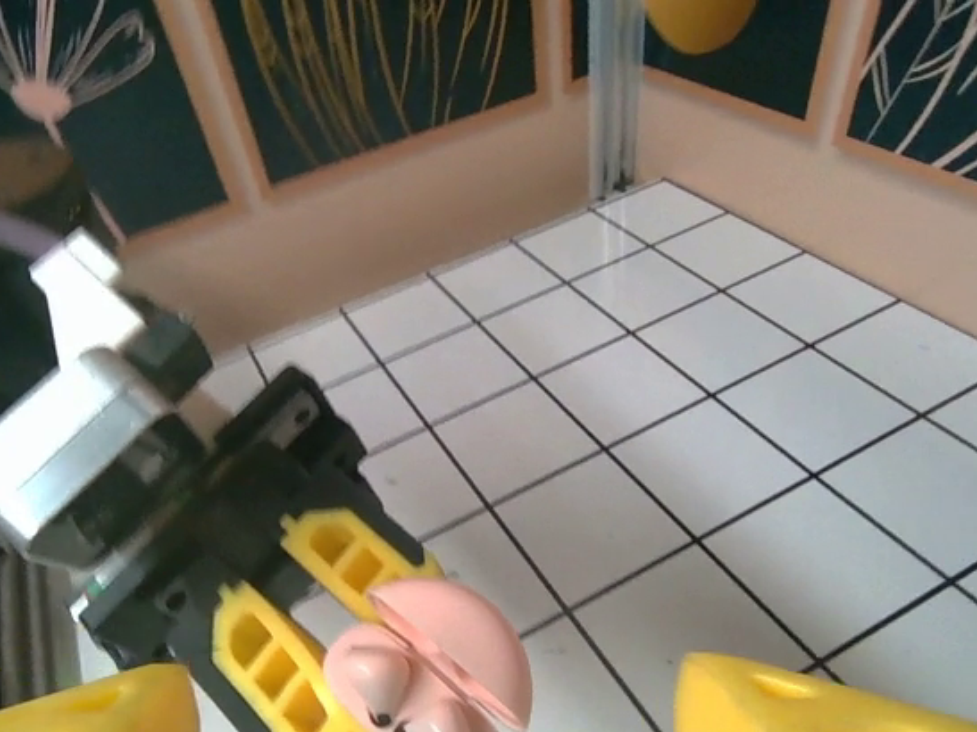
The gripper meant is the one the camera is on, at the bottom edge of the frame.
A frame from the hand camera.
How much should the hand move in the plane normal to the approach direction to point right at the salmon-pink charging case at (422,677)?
1 millimeter left and 53 millimeters down
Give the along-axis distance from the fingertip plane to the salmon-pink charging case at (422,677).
approx. 55 millimeters
